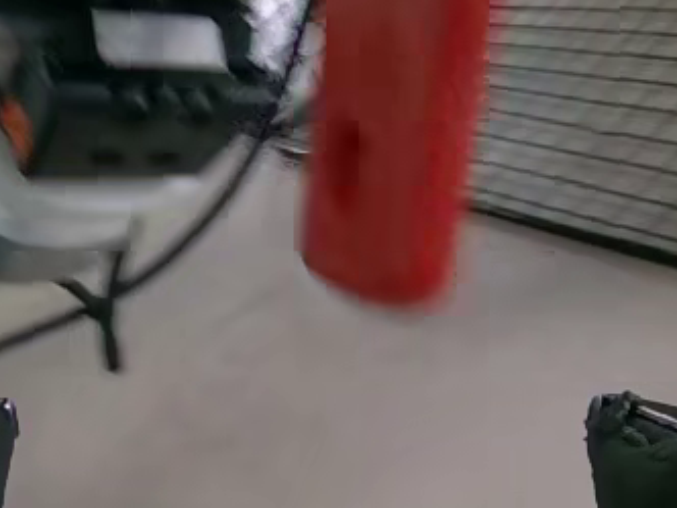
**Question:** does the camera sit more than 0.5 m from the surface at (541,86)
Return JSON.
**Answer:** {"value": false}

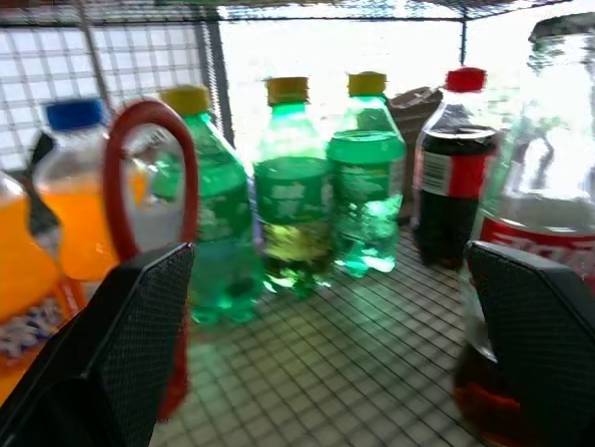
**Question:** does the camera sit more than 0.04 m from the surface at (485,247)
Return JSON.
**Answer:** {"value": true}

